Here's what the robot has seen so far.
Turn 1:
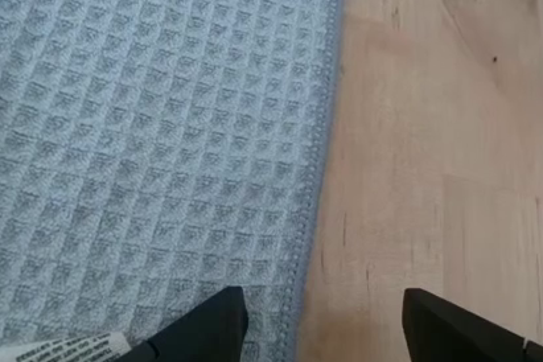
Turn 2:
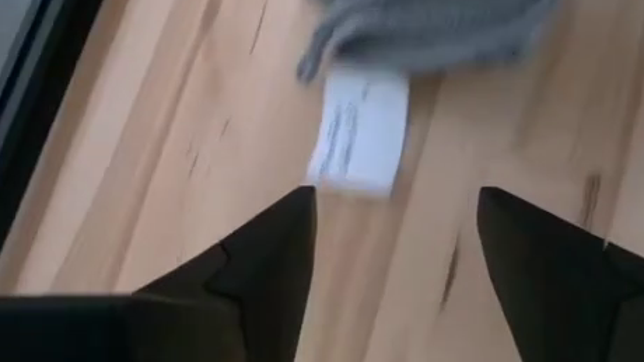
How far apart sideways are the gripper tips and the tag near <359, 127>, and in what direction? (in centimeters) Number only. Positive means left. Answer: 1.1
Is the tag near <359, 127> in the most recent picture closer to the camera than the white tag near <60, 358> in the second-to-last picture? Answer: No.
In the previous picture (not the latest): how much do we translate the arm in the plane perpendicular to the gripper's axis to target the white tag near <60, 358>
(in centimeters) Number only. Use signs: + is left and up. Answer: [6.3, -0.5]
